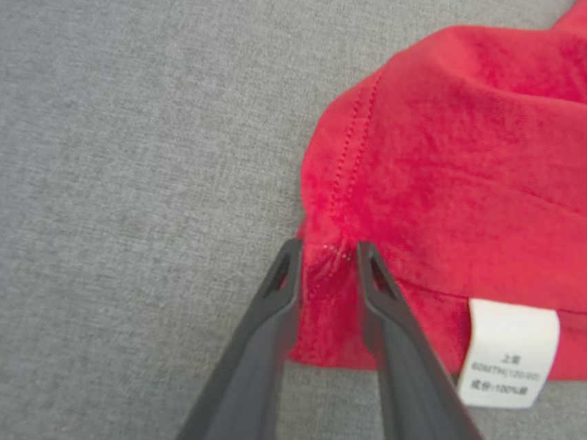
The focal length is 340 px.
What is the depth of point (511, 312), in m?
0.097
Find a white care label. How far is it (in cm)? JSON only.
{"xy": [508, 354], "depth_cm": 8.9}
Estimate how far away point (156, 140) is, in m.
0.113
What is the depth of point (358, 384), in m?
0.097
